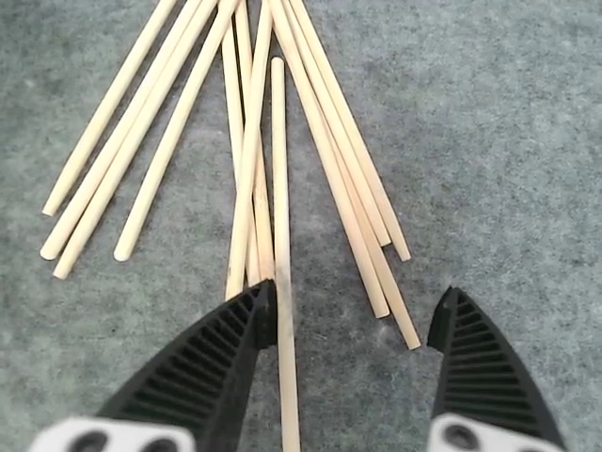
Q1. Give the 3D distance separating the loose wooden chopsticks located at <273, 142> and pixel <209, 172>. In mm, please. Just the number.
A1. 29

Q2. What distance separates pixel <102, 396> from the camera (mm)? Just the number.
A2. 147

Q3. Which is further into the scene, the loose wooden chopsticks located at <273, 142> or pixel <149, 399>?
A3. loose wooden chopsticks located at <273, 142>

Q4. Give me the depth of pixel <326, 231>. In mm, please. Just the number.
A4. 168

Q5. What's the depth to pixel <407, 366> (mm)? Just the number.
A5. 155

Q6. Let me know the depth of pixel <403, 170>. In mm, please. Just the number.
A6. 178

Q7. Pixel <209, 172> is how far from the camera (mm)? Just the number.
A7. 172

